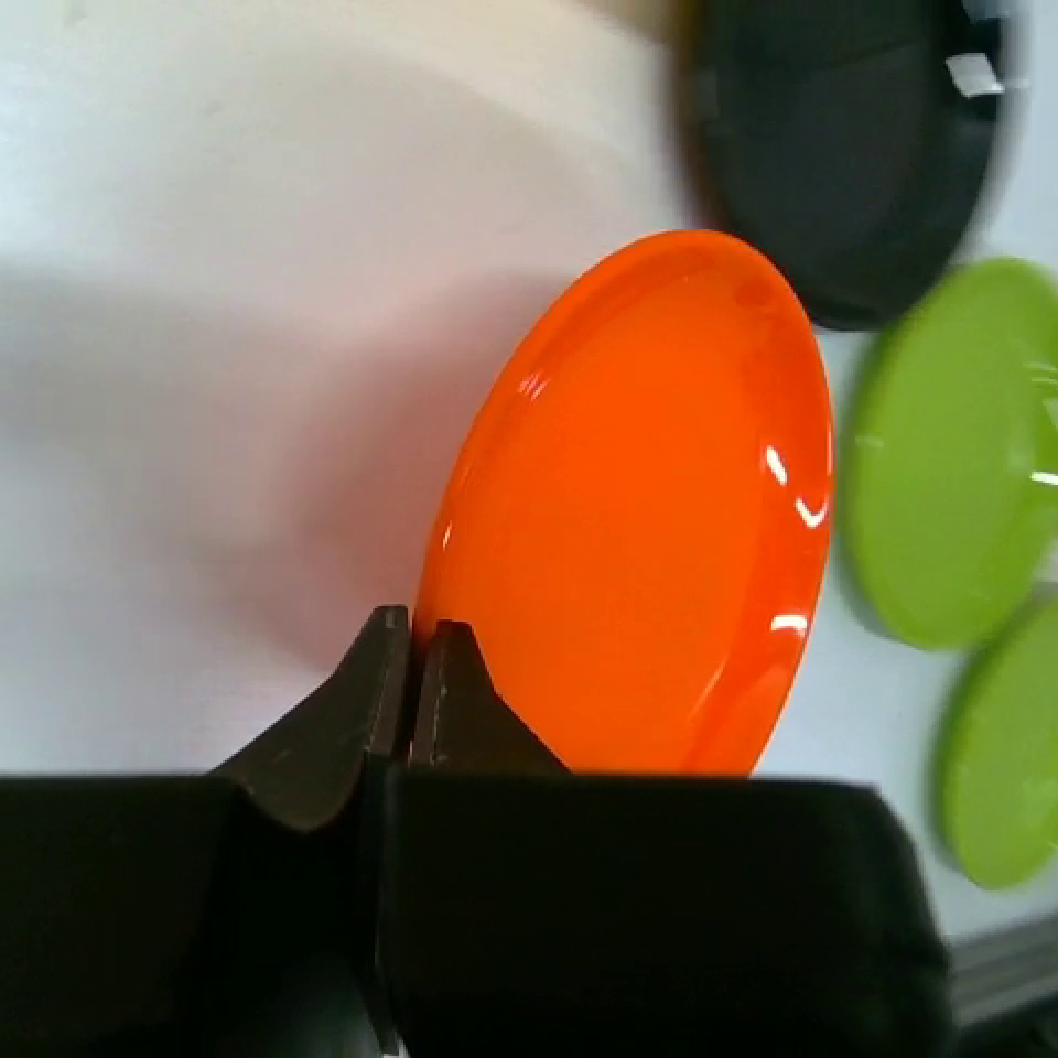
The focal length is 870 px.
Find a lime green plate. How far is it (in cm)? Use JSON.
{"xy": [966, 474], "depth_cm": 35.3}
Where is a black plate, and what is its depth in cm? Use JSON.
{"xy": [843, 120], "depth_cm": 27.5}
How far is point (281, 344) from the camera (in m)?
0.201
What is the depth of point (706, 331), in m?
0.191
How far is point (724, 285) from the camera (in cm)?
18.5
